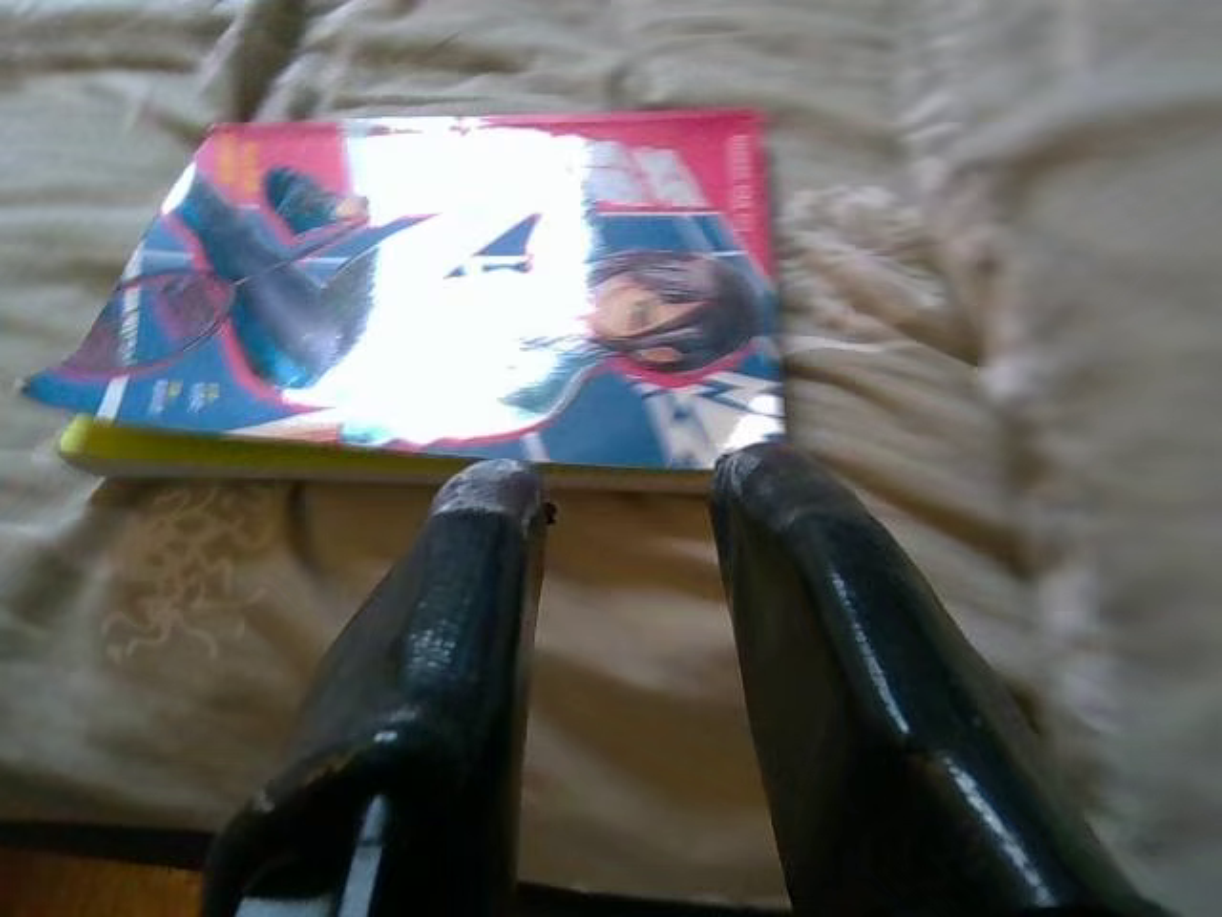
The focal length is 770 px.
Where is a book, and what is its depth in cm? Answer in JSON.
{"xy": [375, 297], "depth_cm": 24.6}
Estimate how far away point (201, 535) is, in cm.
22.7
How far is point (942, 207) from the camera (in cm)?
23.1
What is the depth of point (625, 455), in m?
0.208
